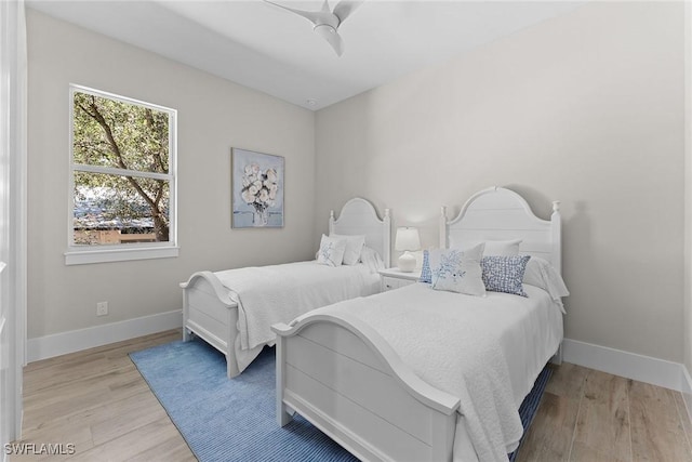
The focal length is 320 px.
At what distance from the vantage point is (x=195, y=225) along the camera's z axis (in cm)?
346

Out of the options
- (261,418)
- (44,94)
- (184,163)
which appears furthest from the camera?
(184,163)

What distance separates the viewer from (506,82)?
2.87m

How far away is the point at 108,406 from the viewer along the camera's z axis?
6.44 ft

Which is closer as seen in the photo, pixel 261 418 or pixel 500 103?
pixel 261 418

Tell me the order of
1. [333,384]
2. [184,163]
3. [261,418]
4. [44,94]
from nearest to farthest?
[333,384], [261,418], [44,94], [184,163]

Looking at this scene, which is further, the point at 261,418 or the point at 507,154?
the point at 507,154

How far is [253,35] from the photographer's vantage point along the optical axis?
9.23 feet

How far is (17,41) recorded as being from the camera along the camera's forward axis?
5.73ft

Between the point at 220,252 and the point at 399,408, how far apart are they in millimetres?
3000

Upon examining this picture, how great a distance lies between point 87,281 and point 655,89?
4.71 metres

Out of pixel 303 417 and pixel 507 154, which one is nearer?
pixel 303 417

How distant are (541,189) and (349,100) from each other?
103 inches

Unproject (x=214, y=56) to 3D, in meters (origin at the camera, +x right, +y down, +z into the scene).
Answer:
(-1.32, -1.75, 3.18)

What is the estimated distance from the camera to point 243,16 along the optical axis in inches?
101

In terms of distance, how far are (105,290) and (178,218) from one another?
3.02 ft

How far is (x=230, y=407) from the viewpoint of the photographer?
194 centimetres

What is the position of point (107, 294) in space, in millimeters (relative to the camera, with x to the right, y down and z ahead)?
(-2183, 584, 2896)

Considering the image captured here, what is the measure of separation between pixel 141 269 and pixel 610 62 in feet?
14.4

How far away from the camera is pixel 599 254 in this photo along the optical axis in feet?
7.99

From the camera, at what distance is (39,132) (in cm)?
254

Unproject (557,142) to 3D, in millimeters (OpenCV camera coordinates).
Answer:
(1739, -730, 2604)

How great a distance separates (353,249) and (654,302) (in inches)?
100
